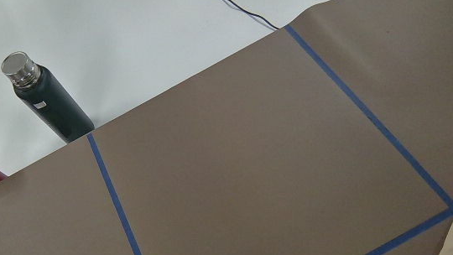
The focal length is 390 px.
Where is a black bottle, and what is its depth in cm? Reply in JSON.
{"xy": [38, 88], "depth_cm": 65.5}
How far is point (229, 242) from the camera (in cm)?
54.8
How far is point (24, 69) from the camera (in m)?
0.63
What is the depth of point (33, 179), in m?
0.67
